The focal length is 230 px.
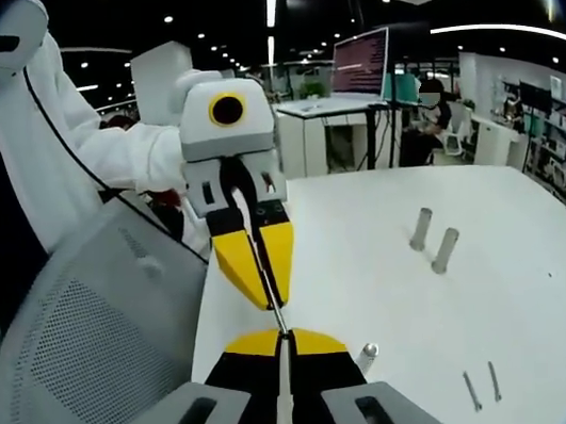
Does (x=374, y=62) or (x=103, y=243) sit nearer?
(x=103, y=243)

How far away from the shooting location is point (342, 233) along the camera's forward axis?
0.358m

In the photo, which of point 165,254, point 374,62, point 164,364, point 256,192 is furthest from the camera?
point 374,62

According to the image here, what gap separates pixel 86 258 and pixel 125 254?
5.2 centimetres

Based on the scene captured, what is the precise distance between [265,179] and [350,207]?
11.46 inches

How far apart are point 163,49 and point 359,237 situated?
4.887 metres

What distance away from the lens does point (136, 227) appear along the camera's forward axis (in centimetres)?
24.9

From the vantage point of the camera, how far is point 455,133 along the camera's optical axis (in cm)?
177.5

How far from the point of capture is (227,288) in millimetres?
284

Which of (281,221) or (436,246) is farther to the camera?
(436,246)

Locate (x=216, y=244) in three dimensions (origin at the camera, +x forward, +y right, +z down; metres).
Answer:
(0.126, -0.038, 0.018)

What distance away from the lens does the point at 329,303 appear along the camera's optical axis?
24.8 centimetres

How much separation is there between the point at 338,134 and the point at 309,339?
244.8cm

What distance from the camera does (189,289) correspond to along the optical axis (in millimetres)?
280

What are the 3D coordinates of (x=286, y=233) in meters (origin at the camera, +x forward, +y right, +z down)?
(0.138, 0.002, 0.013)

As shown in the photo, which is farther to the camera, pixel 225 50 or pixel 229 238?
pixel 225 50

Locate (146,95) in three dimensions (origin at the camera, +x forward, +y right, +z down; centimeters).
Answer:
(349.9, -265.5, -240.1)

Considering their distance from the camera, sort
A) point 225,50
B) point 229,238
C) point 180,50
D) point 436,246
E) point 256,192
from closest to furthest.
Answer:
1. point 229,238
2. point 256,192
3. point 436,246
4. point 180,50
5. point 225,50

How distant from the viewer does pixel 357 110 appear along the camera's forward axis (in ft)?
1.808

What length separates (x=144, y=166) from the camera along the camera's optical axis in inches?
11.26

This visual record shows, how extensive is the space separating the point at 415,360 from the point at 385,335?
46 millimetres

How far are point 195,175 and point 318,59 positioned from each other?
5647 millimetres

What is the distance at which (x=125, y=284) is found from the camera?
19.8 centimetres
